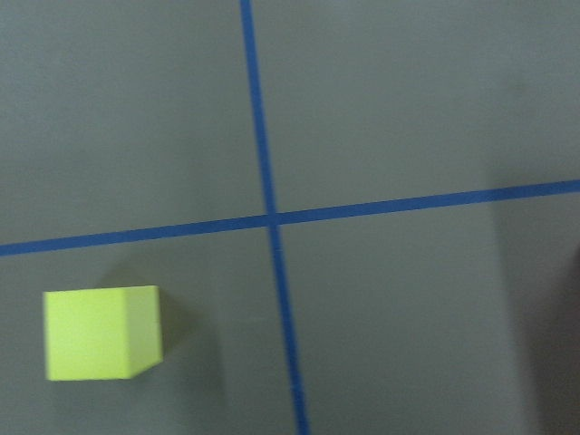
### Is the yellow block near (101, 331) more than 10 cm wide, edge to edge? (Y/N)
N

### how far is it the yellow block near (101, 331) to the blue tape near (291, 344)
13.9 cm

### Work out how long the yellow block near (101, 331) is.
8.6 cm

